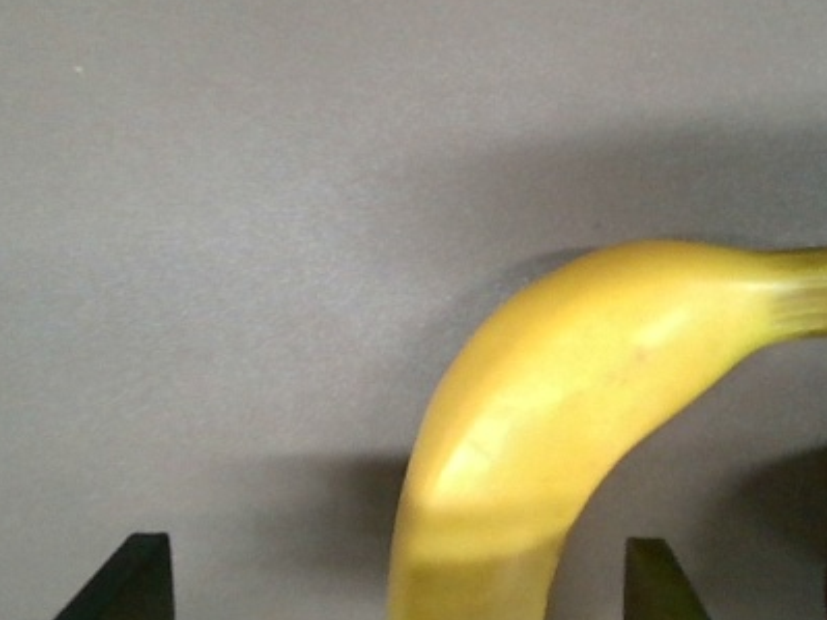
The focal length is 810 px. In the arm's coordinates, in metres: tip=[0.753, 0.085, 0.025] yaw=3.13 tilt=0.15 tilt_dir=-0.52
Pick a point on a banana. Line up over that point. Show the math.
Banana: at (595, 353)
Going straight down, the gripper lands at: (397, 584)
Error right in the image ≈ 0.040 m
Error up in the image ≈ 0.048 m
Image right, in the arm's axes = (cos(yaw), sin(yaw)) = (cos(3.13), sin(3.13)) = (-1.000, 0.012)
Image up, in the arm's axes = (-sin(yaw), cos(yaw)) = (-0.012, -1.000)
Move = error right × image right + error up × image up = 0.040 × (-1.000, 0.012) + 0.048 × (-0.012, -1.000) = (-0.041, -0.048) m
Target = tip + move = (0.753, 0.085) + (-0.041, -0.048) = (0.712, 0.037) m
Length of the move = √((-0.041)² + (-0.048)²) = 0.063 m
Lined up before moving (within 0.02 m)? 0.063 ≥ 0.02, so no
